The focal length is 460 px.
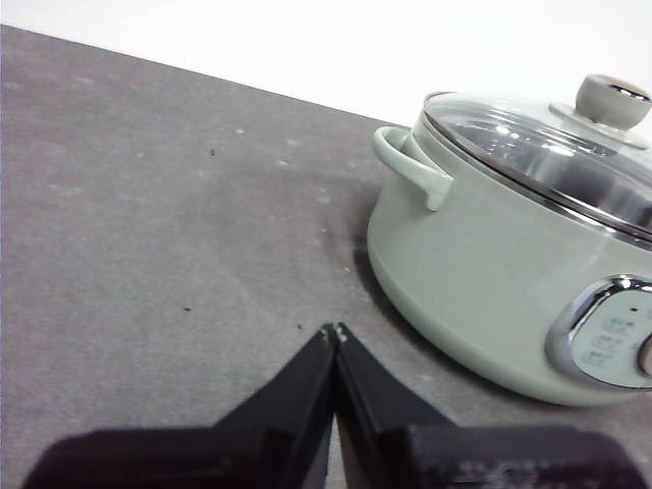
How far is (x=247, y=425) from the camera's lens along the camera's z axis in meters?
0.079

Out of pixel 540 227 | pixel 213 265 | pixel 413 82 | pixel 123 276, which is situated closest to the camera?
pixel 540 227

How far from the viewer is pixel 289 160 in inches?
21.31

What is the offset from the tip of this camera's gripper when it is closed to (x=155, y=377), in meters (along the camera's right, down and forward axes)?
(-0.095, 0.044, 0.115)

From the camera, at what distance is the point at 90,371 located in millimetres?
240

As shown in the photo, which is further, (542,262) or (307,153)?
(307,153)

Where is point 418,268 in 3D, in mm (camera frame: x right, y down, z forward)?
(56, 16, 307)

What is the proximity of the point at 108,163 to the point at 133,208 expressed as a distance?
75mm

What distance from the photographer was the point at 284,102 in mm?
722

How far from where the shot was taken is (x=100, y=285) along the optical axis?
11.38 inches

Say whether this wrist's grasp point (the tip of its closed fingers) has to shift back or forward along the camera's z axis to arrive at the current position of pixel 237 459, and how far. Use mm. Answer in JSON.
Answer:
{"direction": "back", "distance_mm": 80}

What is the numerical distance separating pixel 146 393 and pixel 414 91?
0.700 meters

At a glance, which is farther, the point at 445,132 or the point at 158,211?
the point at 158,211

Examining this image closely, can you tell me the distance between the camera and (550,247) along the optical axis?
249 mm

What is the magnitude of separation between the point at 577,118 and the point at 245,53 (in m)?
0.547

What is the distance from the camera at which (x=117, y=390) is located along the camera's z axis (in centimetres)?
23.5

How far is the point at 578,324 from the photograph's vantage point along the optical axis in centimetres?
25.4

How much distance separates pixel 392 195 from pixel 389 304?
0.087m

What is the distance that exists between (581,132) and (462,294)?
5.47 inches

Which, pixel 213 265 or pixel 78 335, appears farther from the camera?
pixel 213 265

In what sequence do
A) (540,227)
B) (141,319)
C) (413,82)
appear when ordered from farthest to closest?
(413,82) > (141,319) > (540,227)

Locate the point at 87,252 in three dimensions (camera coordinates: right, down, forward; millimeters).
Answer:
(-165, 5, 311)

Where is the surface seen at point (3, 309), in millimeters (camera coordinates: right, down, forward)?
(-181, 35, 254)

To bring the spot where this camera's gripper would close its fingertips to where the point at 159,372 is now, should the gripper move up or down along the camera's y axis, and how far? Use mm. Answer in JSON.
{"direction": "down", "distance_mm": 42}

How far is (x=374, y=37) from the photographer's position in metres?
0.737

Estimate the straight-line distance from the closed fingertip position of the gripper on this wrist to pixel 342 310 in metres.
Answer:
0.208

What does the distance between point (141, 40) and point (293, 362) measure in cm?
70.8
